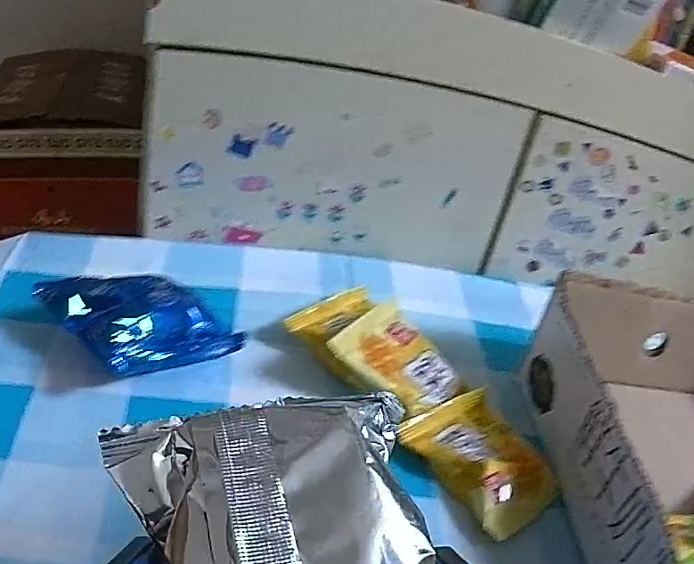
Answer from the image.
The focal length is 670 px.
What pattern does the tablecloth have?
Blue and white checks
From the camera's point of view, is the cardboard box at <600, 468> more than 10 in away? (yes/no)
Yes
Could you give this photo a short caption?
Wrapped snacks on a table
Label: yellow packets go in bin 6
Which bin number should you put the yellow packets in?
The yellow packets should go in bin 6.
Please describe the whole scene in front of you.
Several shiny packets in silver, blue and yellow are on a table with a checked blue and white cloth, next to an open cardboard box on the right. Behind the table is a pale cabinet covered in small colourful drawings or stickers, with a brown and red box to its left.
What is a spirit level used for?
A spirit level is used to check whether a surface is perfectly horizontal or vertical.
